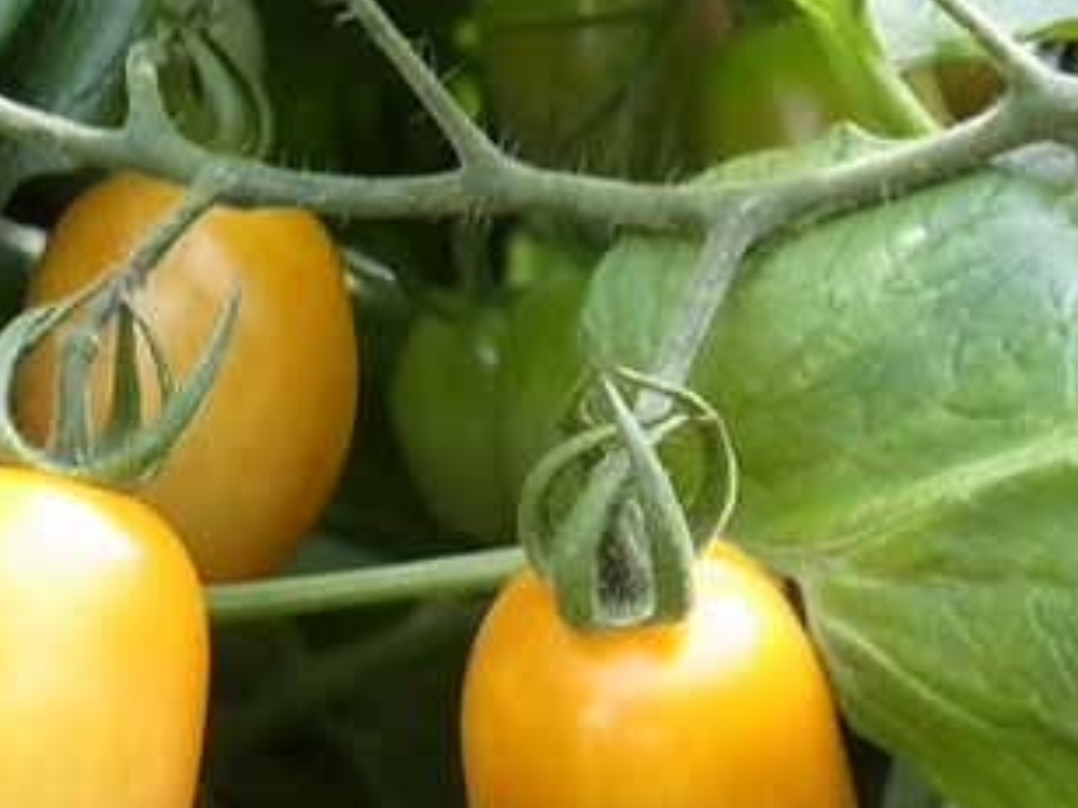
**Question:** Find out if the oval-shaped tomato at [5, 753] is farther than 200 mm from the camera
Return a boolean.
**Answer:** true

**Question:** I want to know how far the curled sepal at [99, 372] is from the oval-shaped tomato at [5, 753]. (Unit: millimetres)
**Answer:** 42 mm

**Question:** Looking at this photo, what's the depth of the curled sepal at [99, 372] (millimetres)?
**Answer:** 389 mm

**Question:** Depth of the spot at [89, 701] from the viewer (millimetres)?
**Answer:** 359 mm

